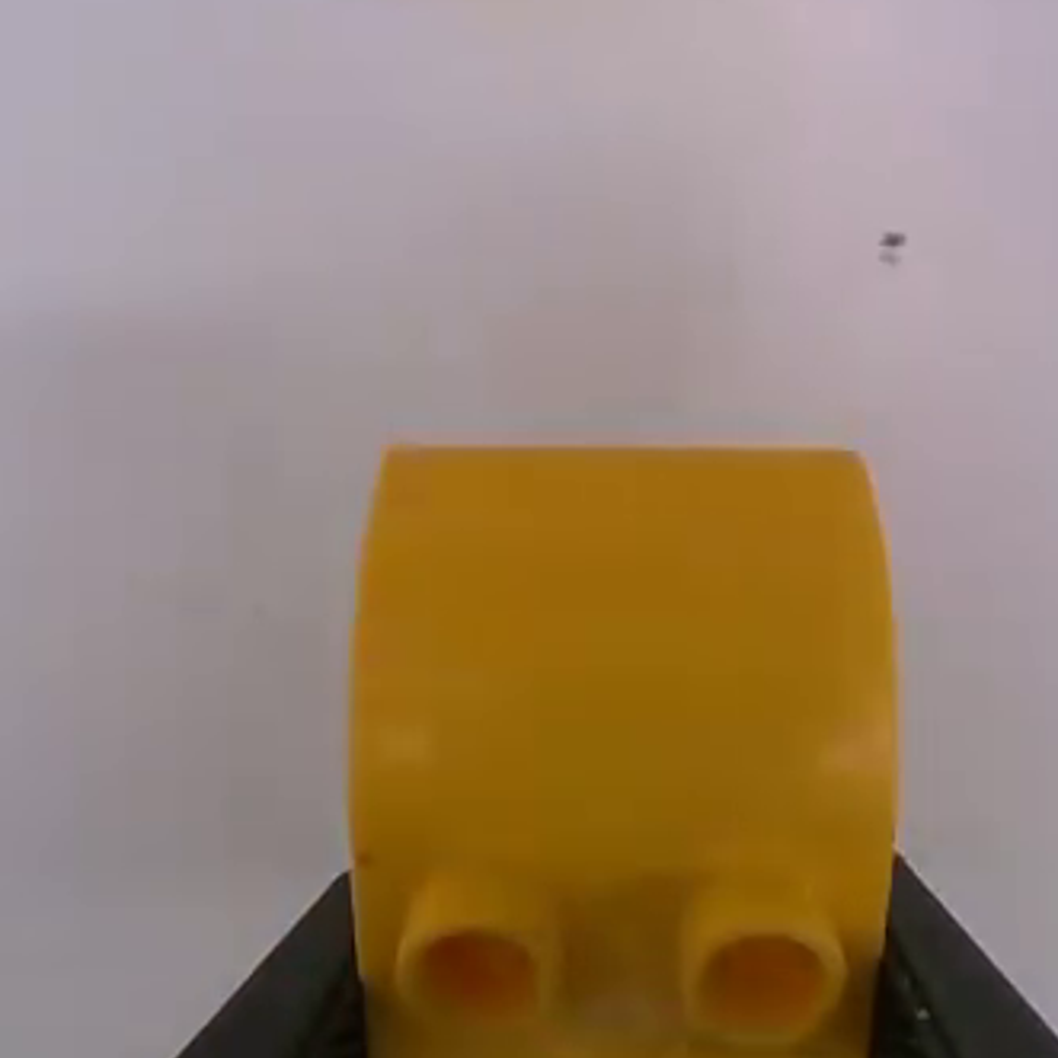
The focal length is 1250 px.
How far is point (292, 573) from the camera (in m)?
0.136
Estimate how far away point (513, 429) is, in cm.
13.3
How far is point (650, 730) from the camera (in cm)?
7.2
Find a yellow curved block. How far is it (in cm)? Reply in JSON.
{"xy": [624, 679], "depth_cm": 7.3}
